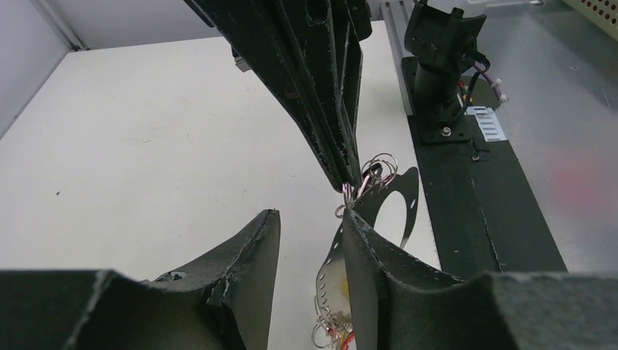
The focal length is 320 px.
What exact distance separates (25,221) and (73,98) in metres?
0.269

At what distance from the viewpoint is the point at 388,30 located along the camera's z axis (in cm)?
61.0

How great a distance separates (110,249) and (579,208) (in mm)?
573

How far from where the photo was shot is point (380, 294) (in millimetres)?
66

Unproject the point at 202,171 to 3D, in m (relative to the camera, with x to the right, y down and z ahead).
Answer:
(-0.158, -0.008, 0.456)

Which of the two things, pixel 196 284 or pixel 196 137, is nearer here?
pixel 196 284

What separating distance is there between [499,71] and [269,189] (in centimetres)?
41.8

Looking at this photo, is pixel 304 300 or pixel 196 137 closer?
pixel 304 300

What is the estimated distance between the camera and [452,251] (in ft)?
1.147

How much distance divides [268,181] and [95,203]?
0.250 metres

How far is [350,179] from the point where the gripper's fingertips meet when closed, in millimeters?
26

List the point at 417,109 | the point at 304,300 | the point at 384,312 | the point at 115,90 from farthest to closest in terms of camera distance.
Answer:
the point at 115,90
the point at 417,109
the point at 304,300
the point at 384,312

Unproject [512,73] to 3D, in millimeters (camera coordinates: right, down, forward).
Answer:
(324, -169, 507)

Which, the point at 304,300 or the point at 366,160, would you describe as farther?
the point at 366,160

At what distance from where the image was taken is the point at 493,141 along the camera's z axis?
429 millimetres

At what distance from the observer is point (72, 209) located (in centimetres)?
44.2

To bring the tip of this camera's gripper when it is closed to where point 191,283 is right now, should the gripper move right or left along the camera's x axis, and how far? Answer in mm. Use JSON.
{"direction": "left", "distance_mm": 24}

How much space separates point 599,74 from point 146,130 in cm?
72.3

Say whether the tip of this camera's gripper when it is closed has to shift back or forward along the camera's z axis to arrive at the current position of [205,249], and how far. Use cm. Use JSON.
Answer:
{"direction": "forward", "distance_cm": 23.6}

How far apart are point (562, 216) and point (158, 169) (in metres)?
0.531

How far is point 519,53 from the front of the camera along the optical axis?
20.93 inches

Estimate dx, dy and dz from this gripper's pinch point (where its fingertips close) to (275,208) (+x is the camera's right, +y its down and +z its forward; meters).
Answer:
(-0.046, 0.021, 0.259)

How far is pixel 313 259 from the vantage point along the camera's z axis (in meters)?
0.363

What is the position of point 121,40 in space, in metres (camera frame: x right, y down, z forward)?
(-0.453, -0.324, 0.740)

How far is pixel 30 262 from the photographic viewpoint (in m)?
0.399

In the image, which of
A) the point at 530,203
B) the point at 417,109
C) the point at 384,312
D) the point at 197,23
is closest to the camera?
the point at 384,312

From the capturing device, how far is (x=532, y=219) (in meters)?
0.360
